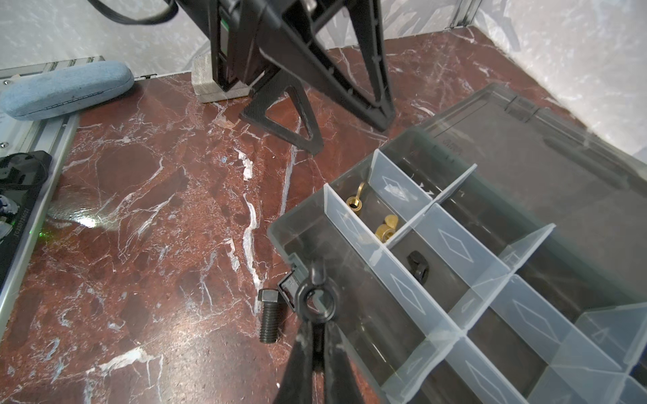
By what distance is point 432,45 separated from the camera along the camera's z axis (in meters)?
0.417

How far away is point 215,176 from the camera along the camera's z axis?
0.288 metres

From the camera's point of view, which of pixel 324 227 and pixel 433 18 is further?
pixel 433 18

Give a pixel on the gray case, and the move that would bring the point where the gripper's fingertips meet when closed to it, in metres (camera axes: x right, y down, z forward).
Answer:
(297, 218), offset (-0.016, -0.037, 0.127)

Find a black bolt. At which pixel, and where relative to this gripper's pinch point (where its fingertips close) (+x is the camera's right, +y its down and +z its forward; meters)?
(269,320), offset (-0.039, 0.044, 0.103)

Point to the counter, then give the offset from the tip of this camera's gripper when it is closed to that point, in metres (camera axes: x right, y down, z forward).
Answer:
(140,209), offset (-0.204, -0.044, 0.174)

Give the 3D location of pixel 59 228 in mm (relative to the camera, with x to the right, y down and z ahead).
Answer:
(-291, 26, 259)

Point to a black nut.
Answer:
(317,302)

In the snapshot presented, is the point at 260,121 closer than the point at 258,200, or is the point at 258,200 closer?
the point at 260,121

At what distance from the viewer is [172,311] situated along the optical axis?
0.215 meters

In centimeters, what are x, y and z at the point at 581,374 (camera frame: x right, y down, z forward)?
(19.3, 11.6, 16.5)

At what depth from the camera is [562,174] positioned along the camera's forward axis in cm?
27.9

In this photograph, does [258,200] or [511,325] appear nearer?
[511,325]

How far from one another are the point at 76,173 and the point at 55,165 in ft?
0.125

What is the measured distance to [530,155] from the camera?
29.3 centimetres

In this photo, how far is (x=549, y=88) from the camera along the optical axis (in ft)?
1.247

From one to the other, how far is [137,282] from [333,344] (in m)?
0.240

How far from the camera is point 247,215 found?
0.262 metres

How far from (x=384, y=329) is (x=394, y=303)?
0.023 m

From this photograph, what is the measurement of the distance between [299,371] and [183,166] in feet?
0.977

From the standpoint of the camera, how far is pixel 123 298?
0.222 meters
